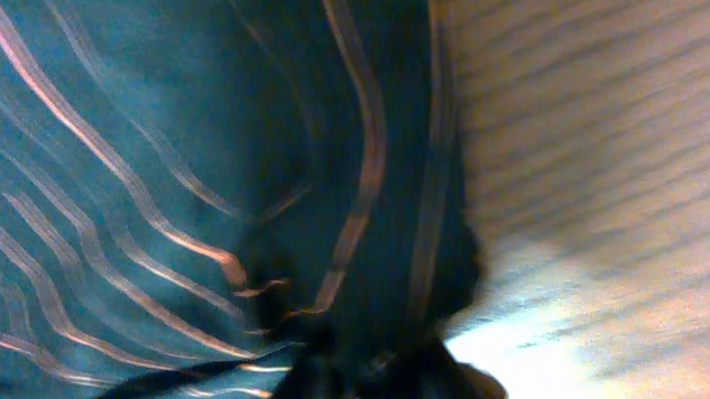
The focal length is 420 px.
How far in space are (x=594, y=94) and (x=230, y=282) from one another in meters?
0.083

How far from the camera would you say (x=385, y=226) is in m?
0.087

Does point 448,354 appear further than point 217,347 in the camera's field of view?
No

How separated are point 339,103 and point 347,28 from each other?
0.014 m

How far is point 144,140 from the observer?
0.287 feet

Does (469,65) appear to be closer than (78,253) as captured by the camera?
Yes

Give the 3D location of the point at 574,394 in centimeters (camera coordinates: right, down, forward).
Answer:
(5.1, 4.5, 9.5)

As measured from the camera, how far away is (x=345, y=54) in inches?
3.07

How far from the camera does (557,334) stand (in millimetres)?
90

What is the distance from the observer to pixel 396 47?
76 millimetres

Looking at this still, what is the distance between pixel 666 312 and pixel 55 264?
136 millimetres

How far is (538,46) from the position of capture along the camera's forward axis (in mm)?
74

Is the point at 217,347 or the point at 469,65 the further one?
the point at 217,347

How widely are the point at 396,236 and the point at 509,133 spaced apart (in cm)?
3.0

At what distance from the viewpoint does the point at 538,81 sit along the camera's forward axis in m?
0.076

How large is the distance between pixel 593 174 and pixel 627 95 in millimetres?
15

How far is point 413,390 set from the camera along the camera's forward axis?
0.293ft

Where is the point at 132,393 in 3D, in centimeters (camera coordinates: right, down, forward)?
(-5.6, 4.9, 10.7)

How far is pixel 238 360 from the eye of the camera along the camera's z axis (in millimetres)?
100

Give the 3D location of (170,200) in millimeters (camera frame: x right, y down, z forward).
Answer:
(-39, 0, 91)

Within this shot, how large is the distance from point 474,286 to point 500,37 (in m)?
0.050
